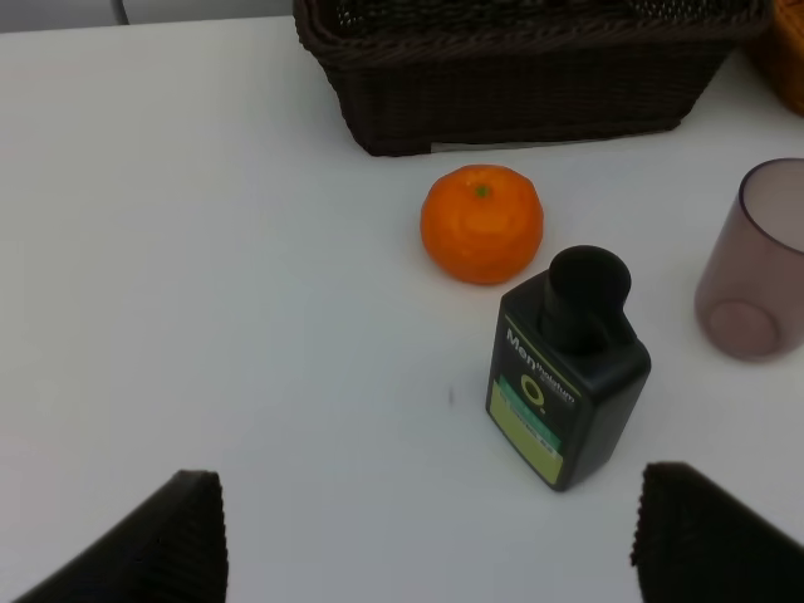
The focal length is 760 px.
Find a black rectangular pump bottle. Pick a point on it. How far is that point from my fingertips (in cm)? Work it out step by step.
Where the fingertips would meet: at (429, 492), depth ≈ 12.4 cm
Black rectangular pump bottle: at (570, 363), depth ≈ 31.5 cm
Ahead = object depth - fingertip depth = 31.5 - 12.4 = 19.1 cm
Right of the fingertips ≈ 6.3 cm
Down from the fingertips ≈ -0.6 cm
Distance = √(ahead² + right² + down²) = √(19.1² + 6.3² + (-0.6)²) = 20.1 cm
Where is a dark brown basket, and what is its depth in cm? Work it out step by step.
Location: (425, 74)
Edge pixels: (328, 77), (710, 77)
Size in pixels = 710 - 328 = 382 px
Actual size ≈ 25.0 cm
Depth = focal length × actual size / size in pixels = 760 × 25.0 / 382 = 49.7 cm
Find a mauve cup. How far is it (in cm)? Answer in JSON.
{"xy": [749, 298], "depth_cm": 39.1}
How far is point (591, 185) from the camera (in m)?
0.521
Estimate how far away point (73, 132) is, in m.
0.544
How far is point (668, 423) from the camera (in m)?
0.411
